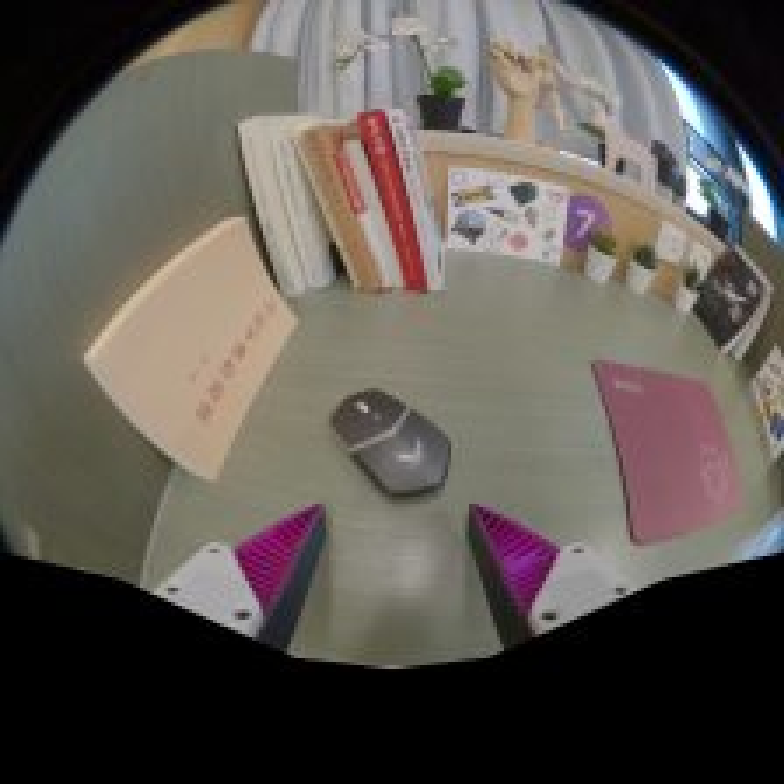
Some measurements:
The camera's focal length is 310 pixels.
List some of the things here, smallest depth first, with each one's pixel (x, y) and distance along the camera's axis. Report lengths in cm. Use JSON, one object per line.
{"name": "black computer mouse", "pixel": [383, 435], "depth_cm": 21.7}
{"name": "red book", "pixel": [376, 134], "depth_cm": 23.5}
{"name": "brown book", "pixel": [320, 145], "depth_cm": 24.3}
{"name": "white book", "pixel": [355, 152], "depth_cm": 25.6}
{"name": "white book", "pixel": [411, 159], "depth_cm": 25.8}
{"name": "white book", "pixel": [267, 201], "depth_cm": 29.1}
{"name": "white book", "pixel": [309, 232], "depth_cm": 34.2}
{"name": "purple round sticker", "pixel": [586, 215], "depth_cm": 38.9}
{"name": "small potted plant", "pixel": [600, 260], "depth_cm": 39.7}
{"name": "white sticker sheet", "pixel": [488, 211], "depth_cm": 42.7}

